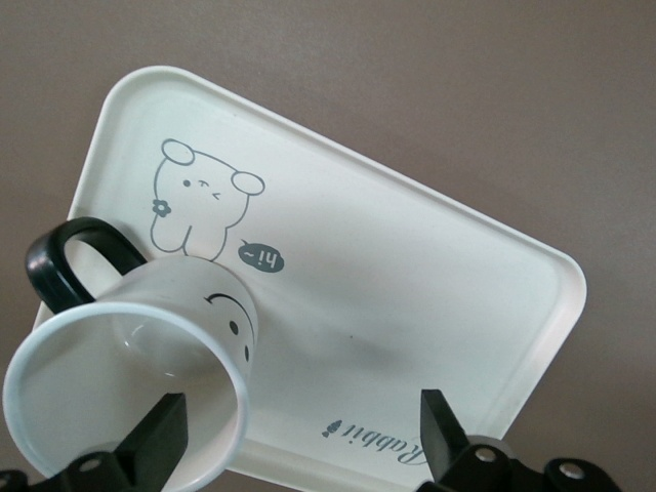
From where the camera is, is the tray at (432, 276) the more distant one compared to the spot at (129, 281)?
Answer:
Yes.
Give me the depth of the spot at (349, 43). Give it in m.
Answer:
0.214 meters.
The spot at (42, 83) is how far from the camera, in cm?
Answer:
20.6 centimeters.
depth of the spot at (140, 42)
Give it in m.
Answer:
0.205 meters.
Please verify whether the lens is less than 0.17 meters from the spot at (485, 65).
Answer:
No.
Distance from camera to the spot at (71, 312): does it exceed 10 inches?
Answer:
No.
